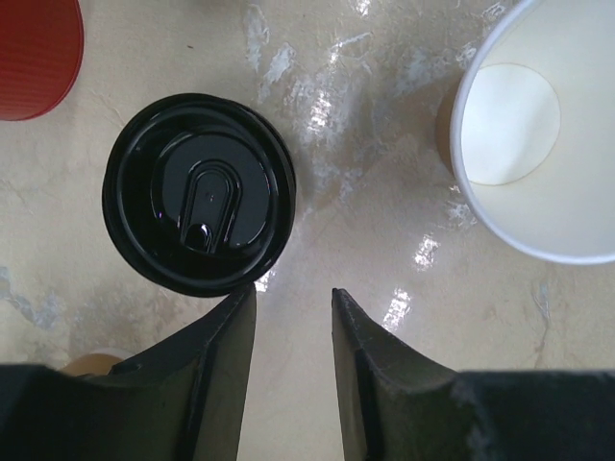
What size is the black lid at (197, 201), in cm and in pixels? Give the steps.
Real size: about 8.9 cm
Opposite edges: (176, 290), (223, 100)
Size in pixels = sqrt((223 - 176)^2 + (290 - 100)^2) = 196 px
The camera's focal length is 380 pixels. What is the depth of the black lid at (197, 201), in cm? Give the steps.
Distance = focal length * real size / size in pixels = 380 * 8.9 / 196 = 17.3 cm
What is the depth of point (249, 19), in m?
0.197
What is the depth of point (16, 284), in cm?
25.6
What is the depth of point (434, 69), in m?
0.195
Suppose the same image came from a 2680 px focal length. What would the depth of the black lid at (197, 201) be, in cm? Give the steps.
Distance = focal length * real size / size in pixels = 2680 * 8.9 / 196 = 121.7 cm
